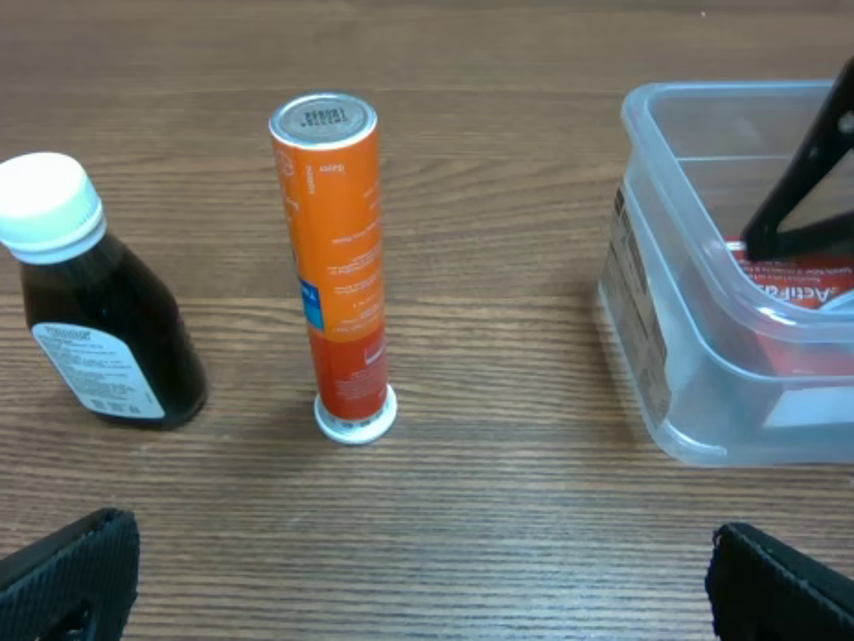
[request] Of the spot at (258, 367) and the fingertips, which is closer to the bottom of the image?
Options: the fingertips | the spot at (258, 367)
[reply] the fingertips
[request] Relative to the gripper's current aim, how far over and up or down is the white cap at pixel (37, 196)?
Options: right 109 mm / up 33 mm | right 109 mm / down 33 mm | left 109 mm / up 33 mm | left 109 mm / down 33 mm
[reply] left 109 mm / up 33 mm
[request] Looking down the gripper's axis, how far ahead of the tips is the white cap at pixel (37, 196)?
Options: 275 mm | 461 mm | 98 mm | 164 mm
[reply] 98 mm
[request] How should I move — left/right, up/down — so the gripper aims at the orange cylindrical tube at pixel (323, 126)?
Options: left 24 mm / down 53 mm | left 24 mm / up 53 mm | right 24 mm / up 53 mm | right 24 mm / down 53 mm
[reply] left 24 mm / up 53 mm
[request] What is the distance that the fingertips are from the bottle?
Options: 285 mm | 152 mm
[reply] 152 mm
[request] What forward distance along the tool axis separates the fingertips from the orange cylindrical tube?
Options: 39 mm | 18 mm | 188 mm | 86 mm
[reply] 86 mm
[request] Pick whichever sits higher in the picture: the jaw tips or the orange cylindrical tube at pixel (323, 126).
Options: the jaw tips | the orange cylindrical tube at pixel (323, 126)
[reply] the orange cylindrical tube at pixel (323, 126)
